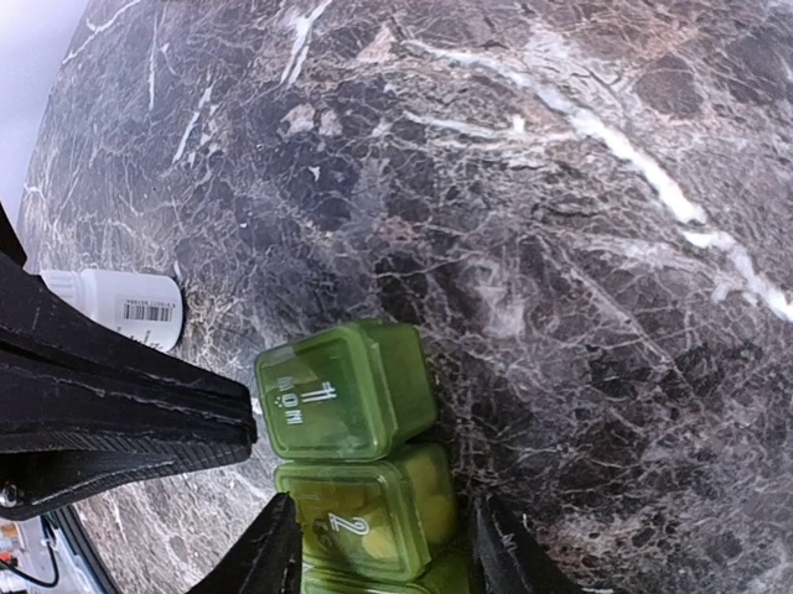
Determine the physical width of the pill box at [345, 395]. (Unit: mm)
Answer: 28 mm
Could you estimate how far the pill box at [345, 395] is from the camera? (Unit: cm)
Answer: 8.5 cm
